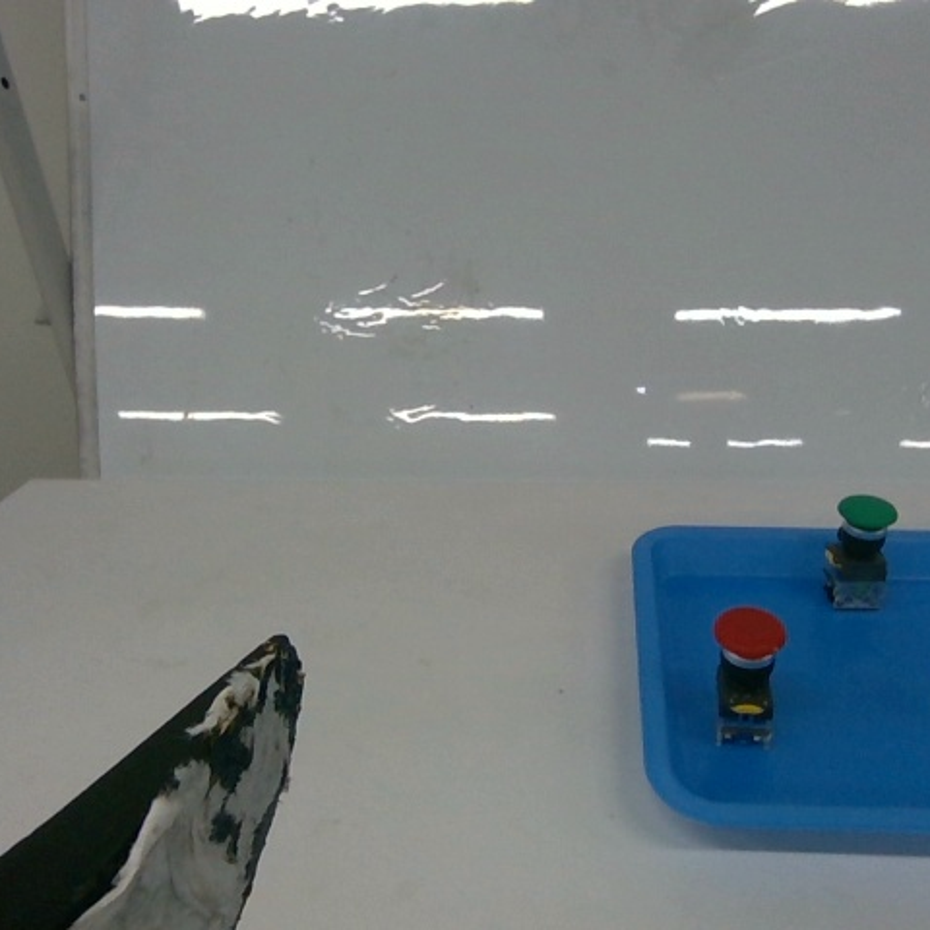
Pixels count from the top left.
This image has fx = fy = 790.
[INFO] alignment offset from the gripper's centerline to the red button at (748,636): right 3.6 in, down 8.2 in
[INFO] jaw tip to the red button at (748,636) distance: 12.9 in
